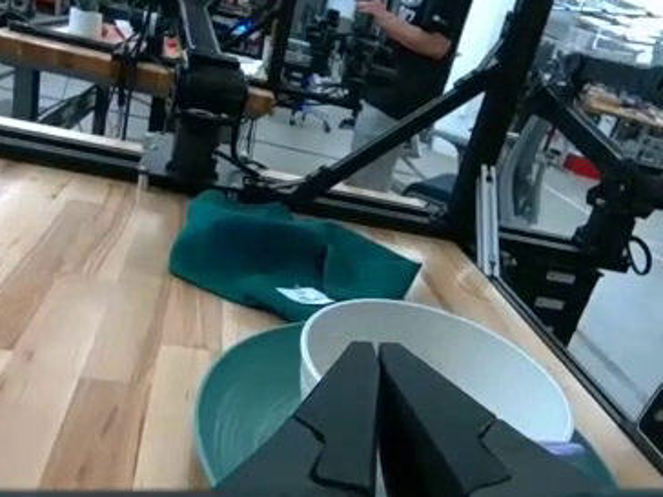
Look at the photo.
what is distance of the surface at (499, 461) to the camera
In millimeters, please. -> 63 millimeters.
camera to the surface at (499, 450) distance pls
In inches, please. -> 2.6 inches.
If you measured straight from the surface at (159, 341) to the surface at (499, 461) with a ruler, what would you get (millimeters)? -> 392 millimeters.
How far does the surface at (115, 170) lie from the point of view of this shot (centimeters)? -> 72.8 centimeters.
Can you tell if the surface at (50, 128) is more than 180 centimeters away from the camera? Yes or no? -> No.
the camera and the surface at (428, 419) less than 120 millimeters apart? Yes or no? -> Yes.
